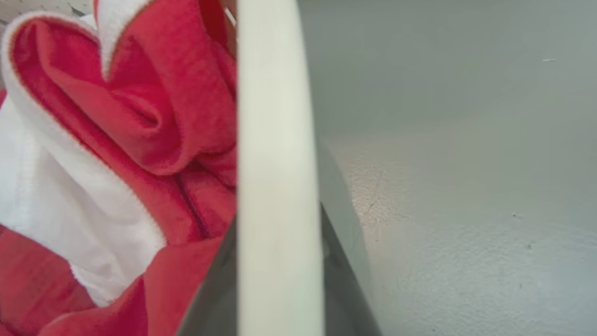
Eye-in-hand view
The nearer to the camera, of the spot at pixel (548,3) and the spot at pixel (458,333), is the spot at pixel (458,333).
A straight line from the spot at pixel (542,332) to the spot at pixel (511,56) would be 0.15 meters long.
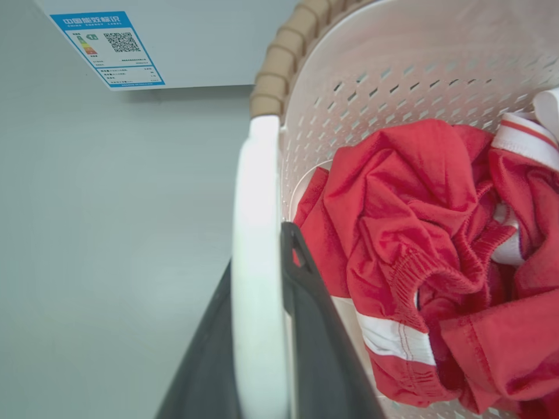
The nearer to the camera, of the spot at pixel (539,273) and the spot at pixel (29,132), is the spot at pixel (539,273).
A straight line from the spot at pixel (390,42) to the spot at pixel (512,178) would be 0.12 meters long.
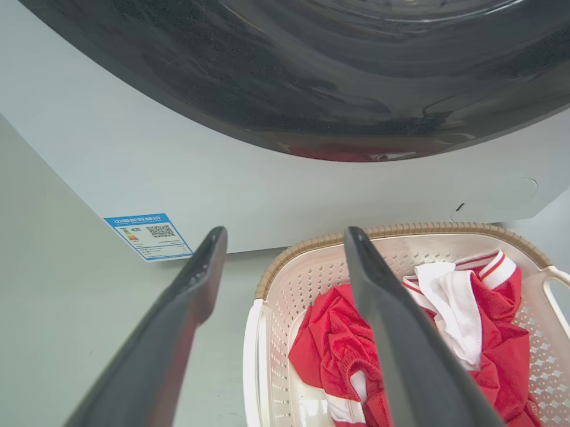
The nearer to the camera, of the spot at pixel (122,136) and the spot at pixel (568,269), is the spot at pixel (122,136).
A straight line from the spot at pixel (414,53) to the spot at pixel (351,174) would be 0.14 meters long.
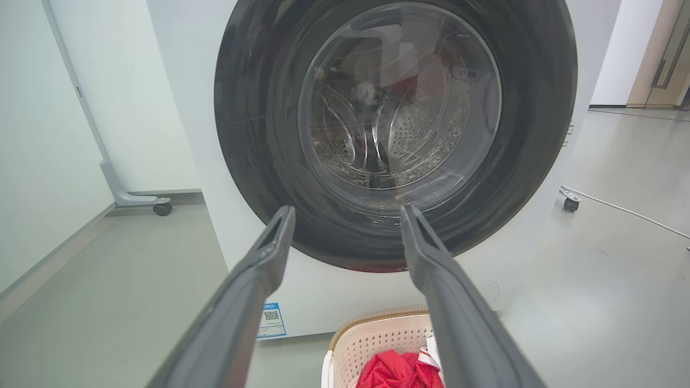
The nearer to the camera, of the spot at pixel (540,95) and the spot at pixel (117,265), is the spot at pixel (540,95).
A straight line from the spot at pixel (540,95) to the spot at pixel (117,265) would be 1.24 meters long.
